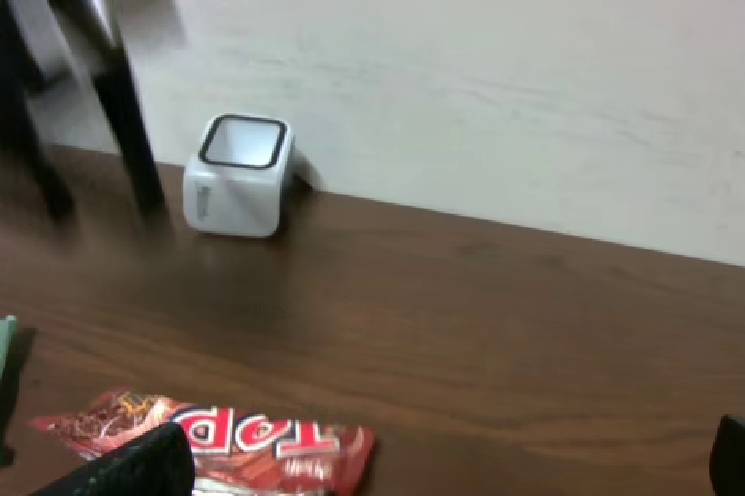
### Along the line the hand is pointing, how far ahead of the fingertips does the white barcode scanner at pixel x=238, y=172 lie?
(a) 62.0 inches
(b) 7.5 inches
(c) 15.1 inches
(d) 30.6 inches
c

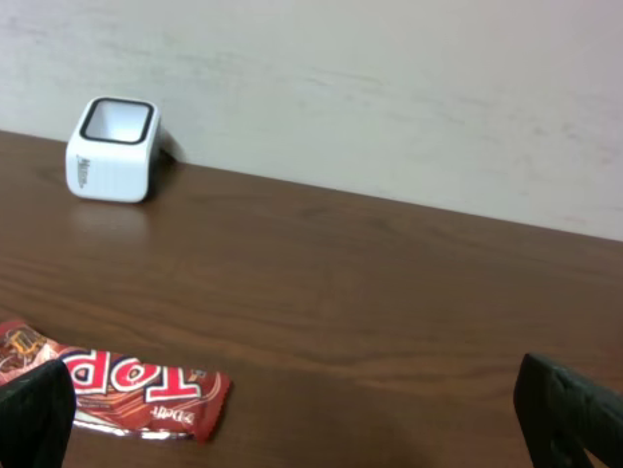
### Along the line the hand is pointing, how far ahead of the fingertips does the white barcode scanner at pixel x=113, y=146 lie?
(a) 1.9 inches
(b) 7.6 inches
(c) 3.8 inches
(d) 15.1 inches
d

